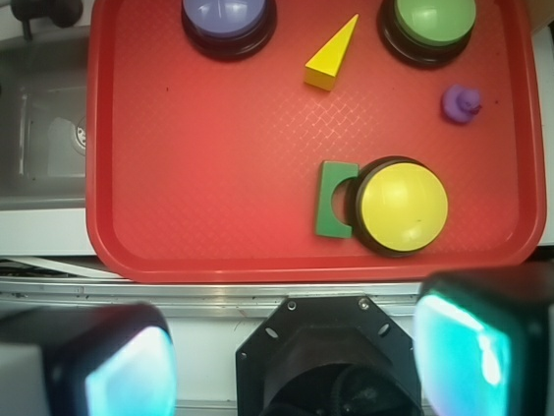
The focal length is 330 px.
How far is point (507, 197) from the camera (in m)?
0.32
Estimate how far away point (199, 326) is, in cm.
31.5
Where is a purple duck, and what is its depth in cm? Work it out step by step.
Pixel: (459, 109)
Edges: (442, 103), (479, 103)
Apparent span = 479 − 442 = 37 px
Actual span ≈ 3.5 cm
Depth = focal length × actual span ÷ apparent span = 330 × 3.5 ÷ 37 = 31.2 cm
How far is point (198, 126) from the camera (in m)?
0.32
